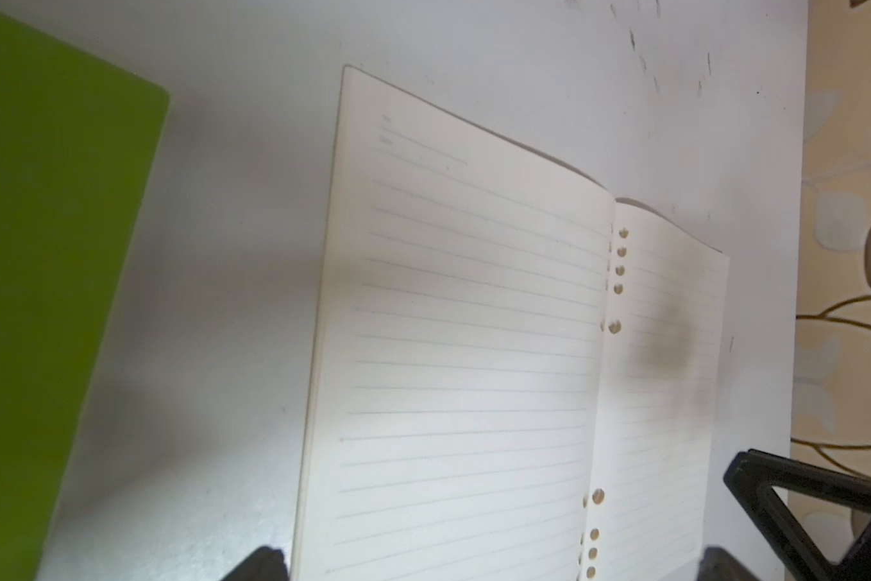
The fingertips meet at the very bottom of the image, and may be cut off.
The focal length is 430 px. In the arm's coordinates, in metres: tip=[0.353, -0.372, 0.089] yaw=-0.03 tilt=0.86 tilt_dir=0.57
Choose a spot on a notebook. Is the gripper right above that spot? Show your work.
Notebook: pixel (517, 336)
Where the gripper would land: (355, 483)
Gap right in the image ≈ 0.074 m
Gap up in the image ≈ 0.044 m
Image right, in the arm's axes = (cos(yaw), sin(yaw)) = (cos(-0.03), sin(-0.03)) = (1.000, -0.030)
Image up, in the arm's axes = (-sin(yaw), cos(yaw)) = (0.030, 1.000)
Move = gap right × image right + gap up × image up = 0.074 × (1.000, -0.030) + 0.044 × (0.030, 1.000) = (0.075, 0.042) m
Goal = tip + move = (0.353, -0.372) + (0.075, 0.042) = (0.428, -0.330) m
Length of the move = √(0.075² + 0.042²) = 0.086 m
Lined up (within 0.02 m)? 0.086 ≥ 0.02, so no
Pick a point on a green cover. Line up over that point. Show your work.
Green cover: pixel (16, 130)
Where the gripper would land: (355, 483)
Gap right in the image ≈ -0.074 m
Gap up in the image ≈ 0.089 m
Image right, in the arm's axes = (cos(yaw), sin(yaw)) = (cos(-0.03), sin(-0.03)) = (1.000, -0.030)
Image up, in the arm's axes = (-sin(yaw), cos(yaw)) = (0.030, 1.000)
Move = gap right × image right + gap up × image up = -0.074 × (1.000, -0.030) + 0.089 × (0.030, 1.000) = (-0.071, 0.091) m
Goal = tip + move = (0.353, -0.372) + (-0.071, 0.091) = (0.282, -0.281) m
Length of the move = √((-0.071)² + 0.091²) = 0.115 m
Lined up before moving (within 0.02 m)? 0.115 ≥ 0.02, so no
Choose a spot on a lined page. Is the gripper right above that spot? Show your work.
Lined page: pixel (667, 296)
Where the gripper would land: (355, 483)
Gap right in the image ≈ 0.202 m
Gap up in the image ≈ 0.063 m
Image right, in the arm's axes = (cos(yaw), sin(yaw)) = (cos(-0.03), sin(-0.03)) = (1.000, -0.030)
Image up, in the arm's axes = (-sin(yaw), cos(yaw)) = (0.030, 1.000)
Move = gap right × image right + gap up × image up = 0.202 × (1.000, -0.030) + 0.063 × (0.030, 1.000) = (0.204, 0.057) m
Goal = tip + move = (0.353, -0.372) + (0.204, 0.057) = (0.557, -0.315) m
Length of the move = √(0.204² + 0.057²) = 0.212 m
Lined up (within 0.02 m)? 0.212 ≥ 0.02, so no
